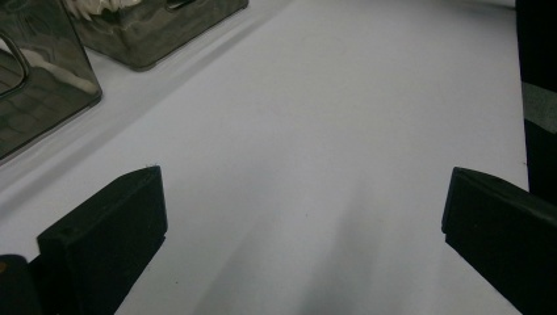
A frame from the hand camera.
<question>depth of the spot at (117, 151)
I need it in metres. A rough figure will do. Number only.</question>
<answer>0.16</answer>
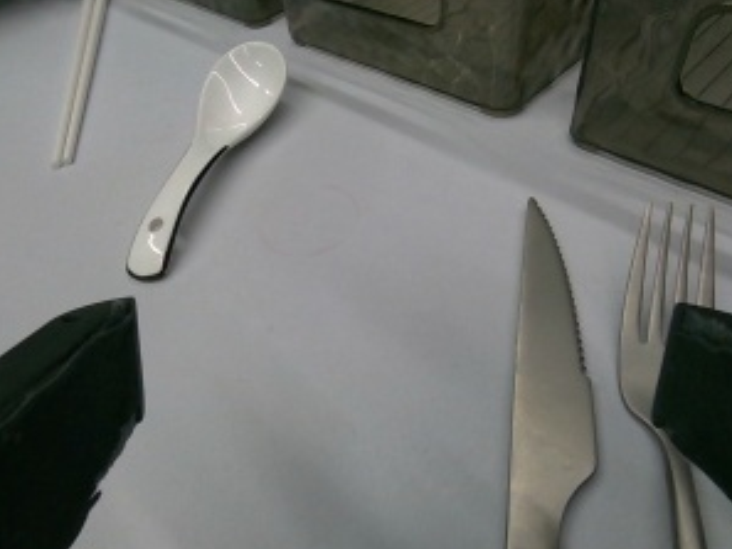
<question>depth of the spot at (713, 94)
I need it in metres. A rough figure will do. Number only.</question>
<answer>0.22</answer>
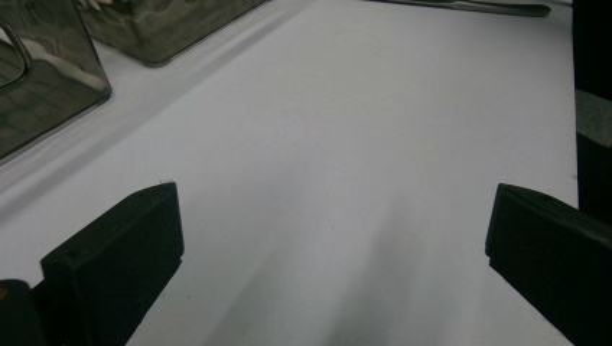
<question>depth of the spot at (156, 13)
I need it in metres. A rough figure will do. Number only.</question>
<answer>0.19</answer>
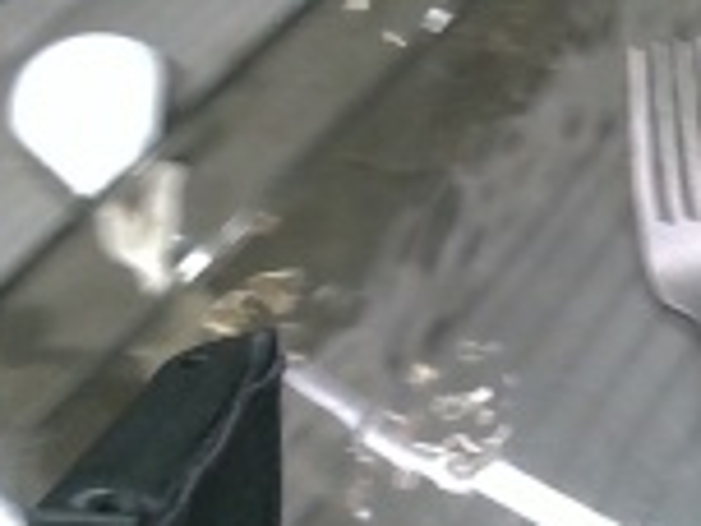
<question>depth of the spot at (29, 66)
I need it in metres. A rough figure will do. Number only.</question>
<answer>0.32</answer>
